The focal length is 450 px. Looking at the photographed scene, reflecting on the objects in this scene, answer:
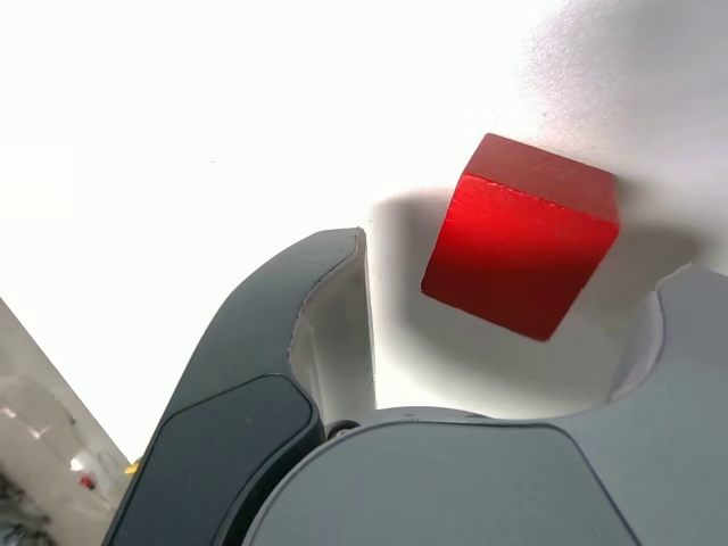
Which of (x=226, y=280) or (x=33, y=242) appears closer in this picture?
(x=226, y=280)

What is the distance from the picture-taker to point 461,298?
0.129m

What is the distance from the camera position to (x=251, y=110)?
0.559ft

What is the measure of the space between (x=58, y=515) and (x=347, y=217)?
473.1 centimetres

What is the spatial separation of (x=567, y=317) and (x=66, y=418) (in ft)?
11.546

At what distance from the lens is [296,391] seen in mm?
74

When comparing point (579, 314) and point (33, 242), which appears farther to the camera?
point (33, 242)

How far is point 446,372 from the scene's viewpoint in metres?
0.201

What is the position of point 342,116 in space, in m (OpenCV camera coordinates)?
(-0.006, -0.056, 0.158)

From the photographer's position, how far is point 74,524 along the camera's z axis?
3.611 m

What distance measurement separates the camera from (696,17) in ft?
0.361

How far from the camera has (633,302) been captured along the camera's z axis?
0.152 m

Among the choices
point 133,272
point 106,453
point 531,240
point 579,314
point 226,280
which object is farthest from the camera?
point 106,453

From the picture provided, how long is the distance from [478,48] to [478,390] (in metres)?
0.139

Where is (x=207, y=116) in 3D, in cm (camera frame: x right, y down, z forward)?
(-6.2, -6.4, 17.9)

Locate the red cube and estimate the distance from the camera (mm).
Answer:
(519, 239), 114 mm

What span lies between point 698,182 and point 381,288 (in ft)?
0.375

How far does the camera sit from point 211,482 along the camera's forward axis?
6.2 cm
